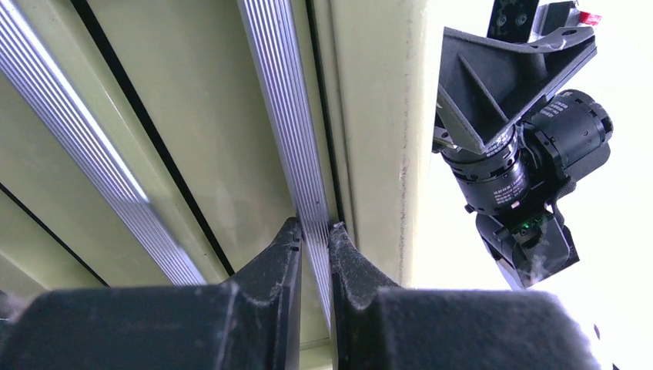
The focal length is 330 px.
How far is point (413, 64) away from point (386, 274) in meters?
0.097

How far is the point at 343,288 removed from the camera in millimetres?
75

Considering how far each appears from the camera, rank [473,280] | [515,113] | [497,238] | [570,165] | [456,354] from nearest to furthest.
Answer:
[456,354] → [515,113] → [570,165] → [497,238] → [473,280]

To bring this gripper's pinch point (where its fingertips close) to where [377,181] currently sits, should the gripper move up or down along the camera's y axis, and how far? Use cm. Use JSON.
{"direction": "up", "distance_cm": 2.0}

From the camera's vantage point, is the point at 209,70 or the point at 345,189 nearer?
the point at 209,70

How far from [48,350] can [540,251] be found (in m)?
0.346

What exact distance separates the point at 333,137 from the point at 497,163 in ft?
0.683

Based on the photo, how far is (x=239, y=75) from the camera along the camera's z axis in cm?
9.9

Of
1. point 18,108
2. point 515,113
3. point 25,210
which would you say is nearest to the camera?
point 18,108

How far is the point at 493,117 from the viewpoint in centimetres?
19.3

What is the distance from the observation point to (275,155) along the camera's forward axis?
0.388ft

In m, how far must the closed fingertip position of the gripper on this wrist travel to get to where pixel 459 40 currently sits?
0.127

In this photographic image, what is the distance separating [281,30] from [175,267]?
0.348ft

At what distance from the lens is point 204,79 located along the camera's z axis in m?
0.099

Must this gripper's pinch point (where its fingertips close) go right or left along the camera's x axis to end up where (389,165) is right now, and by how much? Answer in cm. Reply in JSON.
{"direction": "right", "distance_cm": 2.6}

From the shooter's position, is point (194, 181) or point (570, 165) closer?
point (194, 181)

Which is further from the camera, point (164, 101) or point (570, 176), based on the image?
point (570, 176)

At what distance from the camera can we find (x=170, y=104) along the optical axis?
4.06 inches

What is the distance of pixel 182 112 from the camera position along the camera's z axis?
10.5cm

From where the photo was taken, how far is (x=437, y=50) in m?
0.093

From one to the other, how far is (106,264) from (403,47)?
0.488 ft

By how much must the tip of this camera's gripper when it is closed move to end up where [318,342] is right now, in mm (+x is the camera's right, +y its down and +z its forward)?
(1, 73, 45)

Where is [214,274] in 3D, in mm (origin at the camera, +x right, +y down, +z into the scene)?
(-48, 39, 150)

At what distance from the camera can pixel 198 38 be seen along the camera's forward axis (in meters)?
0.091

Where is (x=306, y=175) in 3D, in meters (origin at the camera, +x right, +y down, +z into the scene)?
(-0.005, -0.004, 0.115)

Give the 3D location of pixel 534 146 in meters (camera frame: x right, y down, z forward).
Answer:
(0.184, -0.036, 0.283)

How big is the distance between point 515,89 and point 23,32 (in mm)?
225
